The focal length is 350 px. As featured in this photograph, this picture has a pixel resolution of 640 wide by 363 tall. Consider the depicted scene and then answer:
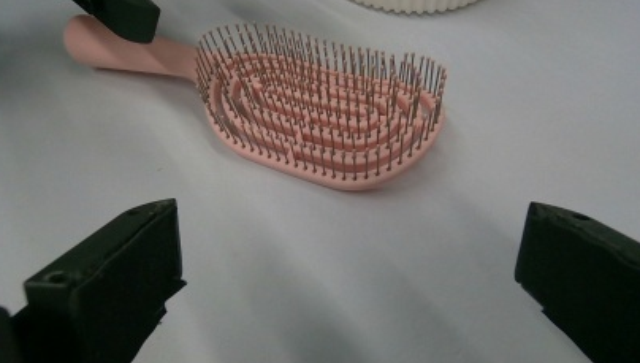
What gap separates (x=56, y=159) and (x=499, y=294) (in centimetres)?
22.4

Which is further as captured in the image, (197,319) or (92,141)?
(92,141)

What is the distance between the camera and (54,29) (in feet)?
0.85

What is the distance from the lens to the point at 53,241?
155 mm

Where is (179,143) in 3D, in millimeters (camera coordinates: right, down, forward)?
(-75, -20, 182)

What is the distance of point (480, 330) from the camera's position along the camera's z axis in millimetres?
120

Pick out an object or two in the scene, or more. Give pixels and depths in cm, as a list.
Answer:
- brush [322, 105]: 17.2 cm

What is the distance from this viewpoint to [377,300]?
128 millimetres

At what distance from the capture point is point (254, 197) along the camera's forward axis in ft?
0.52

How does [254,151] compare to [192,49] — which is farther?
[192,49]

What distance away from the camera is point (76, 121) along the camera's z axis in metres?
0.20

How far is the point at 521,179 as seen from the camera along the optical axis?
0.15 m

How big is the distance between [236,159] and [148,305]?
11.4cm

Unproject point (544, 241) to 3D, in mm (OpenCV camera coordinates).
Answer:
(54, 14, 83)

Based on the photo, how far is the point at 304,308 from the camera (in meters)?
0.13

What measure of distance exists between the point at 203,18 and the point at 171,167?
0.437ft

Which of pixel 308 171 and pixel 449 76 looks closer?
pixel 308 171

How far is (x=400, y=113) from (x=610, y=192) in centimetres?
9.3
